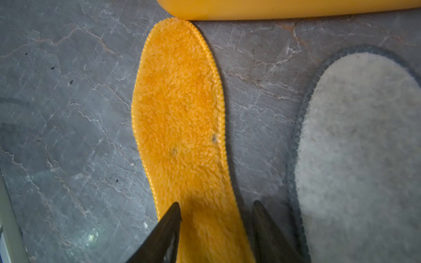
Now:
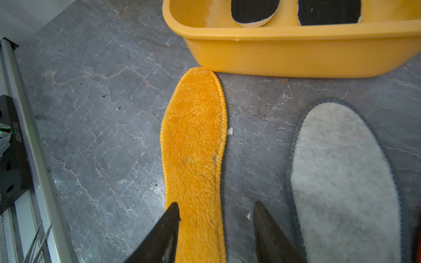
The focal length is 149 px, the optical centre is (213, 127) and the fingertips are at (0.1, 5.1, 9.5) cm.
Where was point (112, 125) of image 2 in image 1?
[63, 105]
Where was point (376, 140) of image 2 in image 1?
out of view
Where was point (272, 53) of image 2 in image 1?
out of view
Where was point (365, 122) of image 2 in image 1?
[417, 80]
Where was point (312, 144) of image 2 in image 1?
[329, 120]
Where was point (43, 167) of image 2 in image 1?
out of view
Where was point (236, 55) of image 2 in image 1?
out of view
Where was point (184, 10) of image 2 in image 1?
out of view
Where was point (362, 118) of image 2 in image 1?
[413, 75]
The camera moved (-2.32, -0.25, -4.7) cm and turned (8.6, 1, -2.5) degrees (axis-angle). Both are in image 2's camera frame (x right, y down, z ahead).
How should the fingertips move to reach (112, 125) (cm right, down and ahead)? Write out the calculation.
In image 1: (63, 105)
Lens distortion: small
Corrected for the turn = (63, 105) rotated by (-8.6, -1, 2.5) degrees = (60, 121)
Parallax in x = 60 - 112 = -52 px
Pixels from centre = 60 - 213 = -153 px
Depth = (focal length * move right - pixels from centre * move ahead) / parallax = (149 * (-2.32) - (-153) * (-4.7)) / (-52) = (-345.68 - 719.1) / (-52) = -1064.78 / (-52) = 20.5 cm
Right of the camera ≈ -14.1 cm
Down from the camera ≈ -0.3 cm
Offset = (right, down, depth) - fingertips = (-14.1, -0.3, 20.5) - (0.1, 5.1, 9.5) = (-14.2, -5.4, 11.0) cm
Between the fingers? no
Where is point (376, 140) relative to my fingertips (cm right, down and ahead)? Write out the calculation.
In image 1: out of view, so can't triangulate
Estimated depth ≈ 12.9 cm
Right of the camera ≈ 14.2 cm
Down from the camera ≈ 1.0 cm
Offset = (right, down, depth) - fingertips = (14.2, 1.0, 12.9) - (0.1, 5.1, 9.5) = (14.1, -4.1, 3.4) cm
Between the fingers? no
